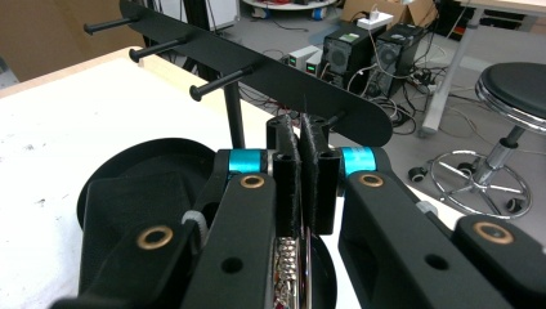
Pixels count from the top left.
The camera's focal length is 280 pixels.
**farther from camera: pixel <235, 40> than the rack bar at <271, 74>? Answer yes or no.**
Yes

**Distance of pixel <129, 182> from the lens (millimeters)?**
304

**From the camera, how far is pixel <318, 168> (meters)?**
0.084

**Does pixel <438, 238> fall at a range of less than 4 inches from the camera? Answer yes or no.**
Yes

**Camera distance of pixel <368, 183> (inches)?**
2.8

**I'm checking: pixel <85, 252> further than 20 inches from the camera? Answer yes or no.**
No

